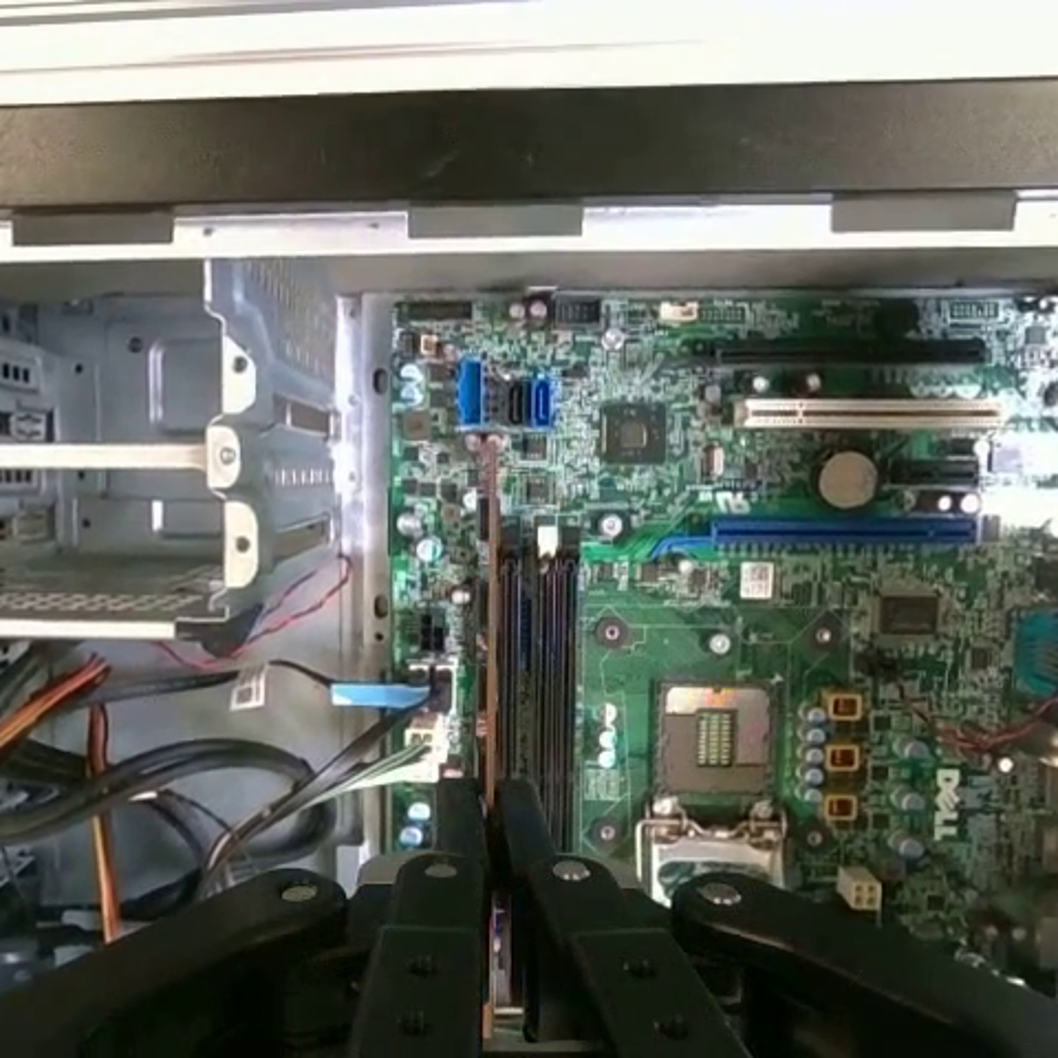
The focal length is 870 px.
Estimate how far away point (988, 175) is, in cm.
15.0
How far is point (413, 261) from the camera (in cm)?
28.0
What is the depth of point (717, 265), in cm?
28.1
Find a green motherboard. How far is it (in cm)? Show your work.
Location: (783, 534)
Edge pixels: (393, 592), (1022, 627)
Size in the image = √((1022 - 393)² + (627 - 592)²) = 630 px
Physical size ≈ 22.7 cm
Depth = focal length · physical size / size in the image = 870 · 22.7 / 630 = 31.3 cm
